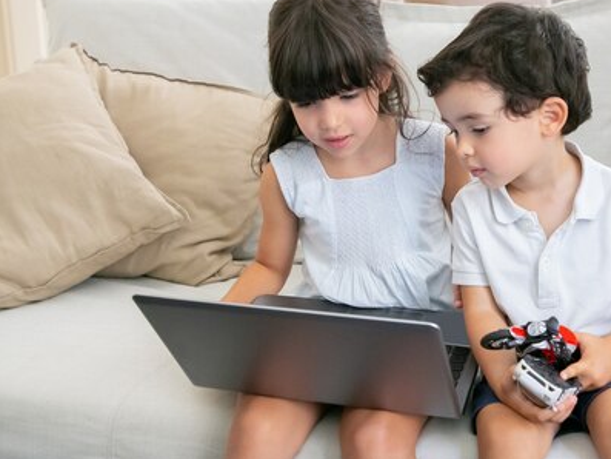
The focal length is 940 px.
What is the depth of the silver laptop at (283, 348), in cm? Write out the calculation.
Edge pixels: (155, 333), (476, 363)
Actual size ~ 36.9 cm
Size in pixels = sqrt((476 - 155)**2 + (363 - 333)**2) = 322 px
Distance = focal length * actual size / size in pixels = 940 * 36.9 / 322 = 107.7 cm
